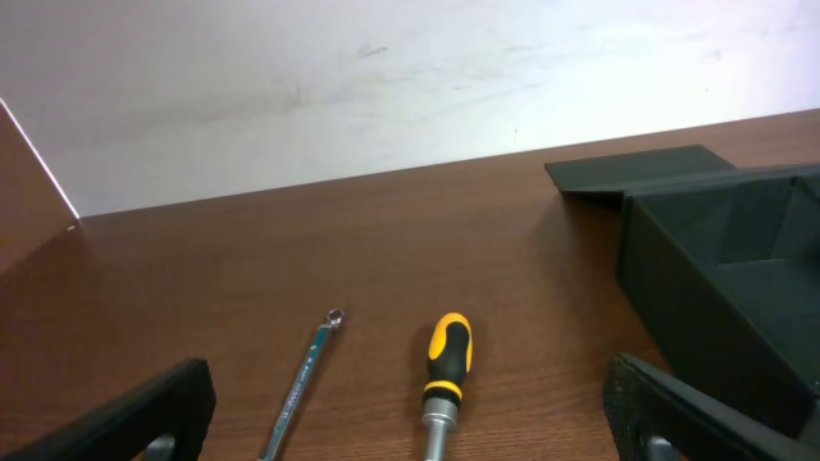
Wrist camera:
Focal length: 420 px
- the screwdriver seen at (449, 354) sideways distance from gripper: Right by 0.026 metres
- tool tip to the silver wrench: 0.274 metres
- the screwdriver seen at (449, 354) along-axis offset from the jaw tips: 0.143 metres
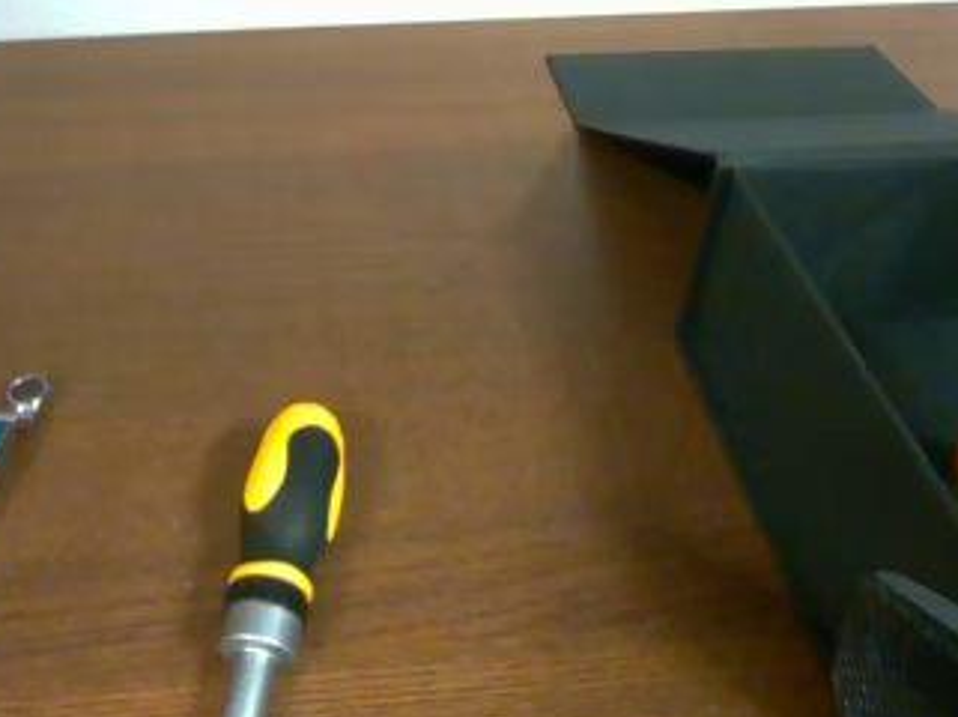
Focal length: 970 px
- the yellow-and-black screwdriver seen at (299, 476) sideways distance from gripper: Left by 0.026 metres
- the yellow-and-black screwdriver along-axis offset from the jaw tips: 0.165 metres
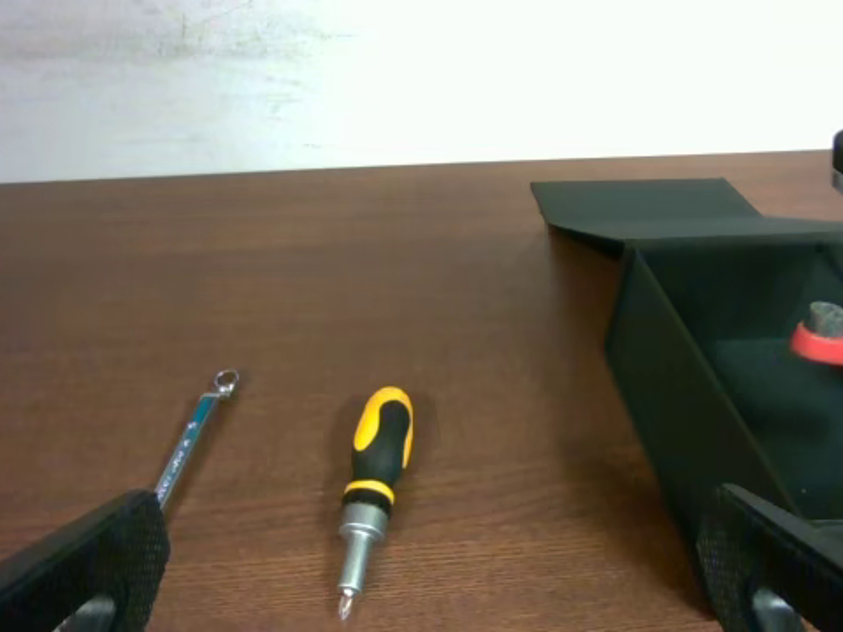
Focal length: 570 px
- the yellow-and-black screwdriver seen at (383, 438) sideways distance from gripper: Left by 0.026 metres
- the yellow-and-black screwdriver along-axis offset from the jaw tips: 0.161 metres
